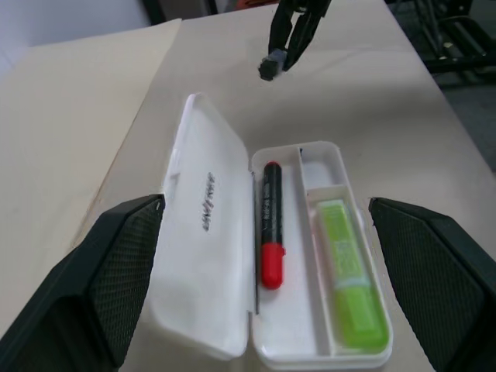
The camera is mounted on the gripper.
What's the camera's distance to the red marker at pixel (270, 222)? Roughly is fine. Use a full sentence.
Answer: The z-distance from the camera to the red marker at pixel (270, 222) is 24 centimeters.
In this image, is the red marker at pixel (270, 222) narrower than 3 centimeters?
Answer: Yep
